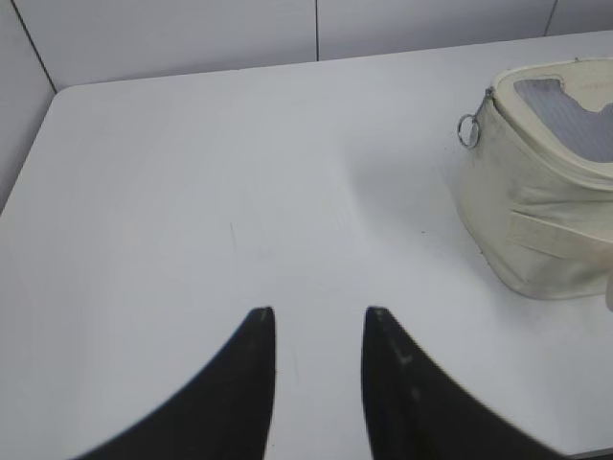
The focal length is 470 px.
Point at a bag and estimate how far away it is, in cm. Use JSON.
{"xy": [536, 211], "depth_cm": 34.3}
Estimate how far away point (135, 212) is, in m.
0.504
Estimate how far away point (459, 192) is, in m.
0.475
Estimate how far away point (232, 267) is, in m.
0.445
